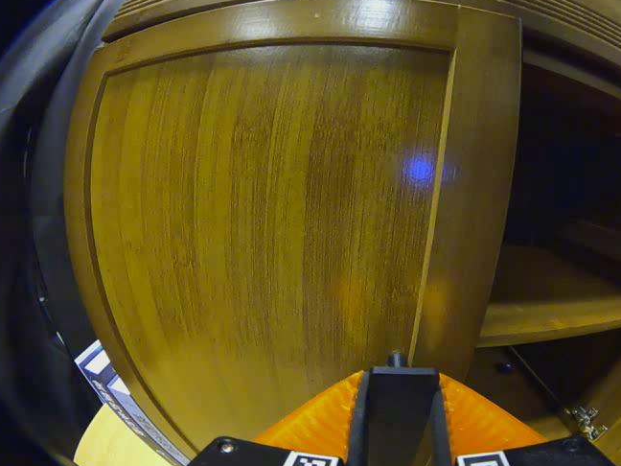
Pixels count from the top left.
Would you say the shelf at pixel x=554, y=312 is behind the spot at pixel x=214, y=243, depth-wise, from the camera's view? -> Yes.
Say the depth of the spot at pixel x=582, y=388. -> About 250 mm.
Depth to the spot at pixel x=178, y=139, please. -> About 142 mm.
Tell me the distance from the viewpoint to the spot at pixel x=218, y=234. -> About 153 mm.
